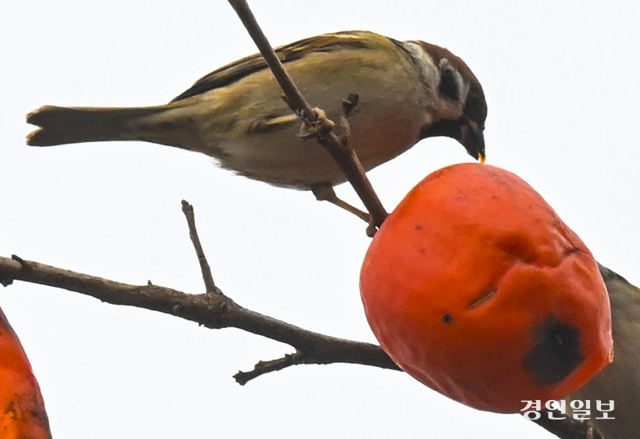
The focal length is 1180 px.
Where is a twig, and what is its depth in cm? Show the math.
Pixel: (199, 248)
Edges: (183, 200), (212, 292)
Size in the image = √((212 - 183)² + (292 - 200)²) = 96 px
True size ≈ 2.6 cm
Distance from the camera = focal length · true size / size in the image = 1180 · 2.6 / 96 = 32.0 cm
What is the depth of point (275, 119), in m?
0.420
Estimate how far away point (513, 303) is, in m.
0.258
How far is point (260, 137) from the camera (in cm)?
42.1
